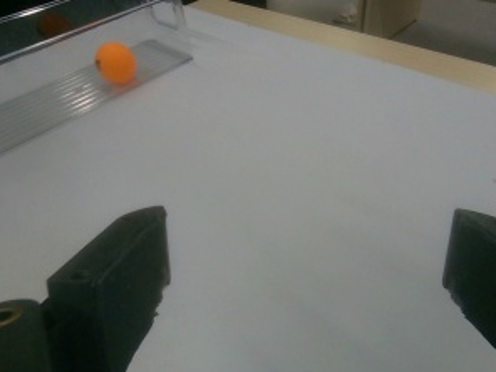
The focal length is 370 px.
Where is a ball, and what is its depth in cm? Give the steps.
Pixel: (118, 62)
Edge pixels: (103, 76), (129, 50)
Size in the image = sqrt((129 - 103)**2 + (76 - 50)**2) = 37 px
Physical size ~ 3.8 cm
Depth = focal length * physical size / size in the image = 370 * 3.8 / 37 = 38.0 cm
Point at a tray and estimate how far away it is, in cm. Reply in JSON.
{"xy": [25, 104], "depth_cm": 38.1}
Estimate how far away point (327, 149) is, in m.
0.298
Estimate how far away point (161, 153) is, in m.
0.311
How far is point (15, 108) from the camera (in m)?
0.377
